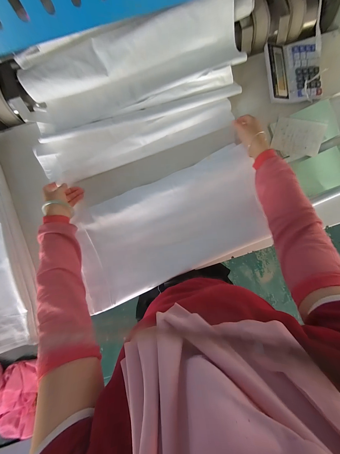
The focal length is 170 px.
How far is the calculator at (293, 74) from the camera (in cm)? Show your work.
Edge pixels: (290, 43), (298, 102)
True size ≈ 17.1 cm
Size in pixels = √((298 - 290)² + (102 - 43)²) = 60 px
Distance from the camera = focal length × true size / size in pixels = 170 × 17.1 / 60 = 48.5 cm
